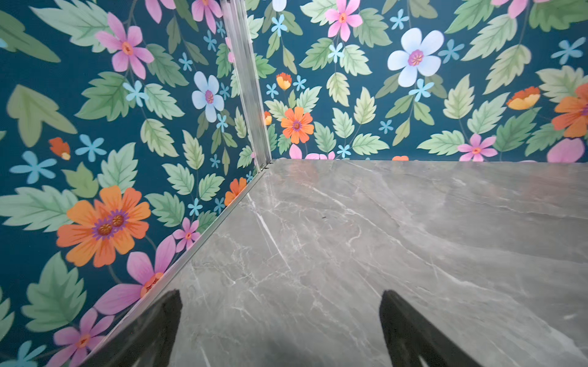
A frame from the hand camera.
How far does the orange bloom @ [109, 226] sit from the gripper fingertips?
~28.3 centimetres
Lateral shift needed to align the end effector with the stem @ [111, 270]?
22.3 centimetres left
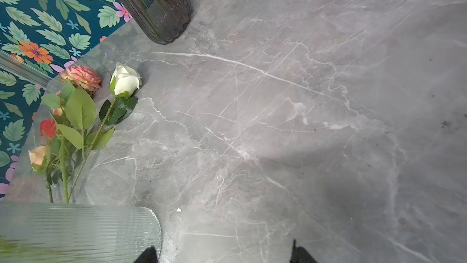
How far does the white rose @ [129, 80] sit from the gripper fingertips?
~34.2 centimetres
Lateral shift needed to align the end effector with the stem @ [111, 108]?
20.2 centimetres left
